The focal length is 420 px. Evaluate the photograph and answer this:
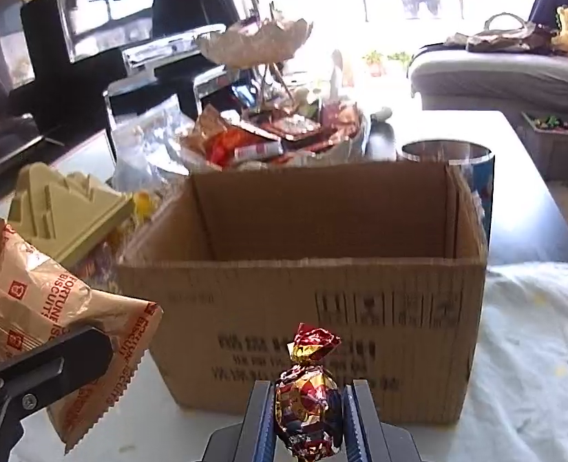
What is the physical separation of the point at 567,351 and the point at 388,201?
0.21 m

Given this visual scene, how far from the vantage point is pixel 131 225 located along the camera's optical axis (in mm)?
518

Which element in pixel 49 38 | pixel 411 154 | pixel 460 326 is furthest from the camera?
pixel 49 38

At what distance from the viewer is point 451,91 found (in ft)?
5.62

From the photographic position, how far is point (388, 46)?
12.615 ft

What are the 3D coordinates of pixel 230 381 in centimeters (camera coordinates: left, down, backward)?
(4.0, 10.9, -29.4)

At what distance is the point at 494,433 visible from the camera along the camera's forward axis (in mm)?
257

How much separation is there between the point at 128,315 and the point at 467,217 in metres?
0.21

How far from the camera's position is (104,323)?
0.13m

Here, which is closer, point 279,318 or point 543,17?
point 279,318

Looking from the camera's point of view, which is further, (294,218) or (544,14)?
(544,14)

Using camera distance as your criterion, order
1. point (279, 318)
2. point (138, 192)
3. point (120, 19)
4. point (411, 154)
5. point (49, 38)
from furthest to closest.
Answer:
point (120, 19) → point (49, 38) → point (138, 192) → point (411, 154) → point (279, 318)

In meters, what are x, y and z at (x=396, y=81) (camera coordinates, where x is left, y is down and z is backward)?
(-0.994, -1.379, -3.607)

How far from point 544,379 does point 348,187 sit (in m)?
0.23

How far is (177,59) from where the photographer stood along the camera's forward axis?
1.97m

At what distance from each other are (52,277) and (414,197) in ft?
0.94

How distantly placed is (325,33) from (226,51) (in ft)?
12.41

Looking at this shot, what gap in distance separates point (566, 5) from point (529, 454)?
9.026 feet

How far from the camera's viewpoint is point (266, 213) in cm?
38.1

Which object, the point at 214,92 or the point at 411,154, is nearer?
the point at 411,154

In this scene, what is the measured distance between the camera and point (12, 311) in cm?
12.5

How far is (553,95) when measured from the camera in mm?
1496

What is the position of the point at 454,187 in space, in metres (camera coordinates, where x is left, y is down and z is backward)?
(-0.128, -0.035, -0.304)
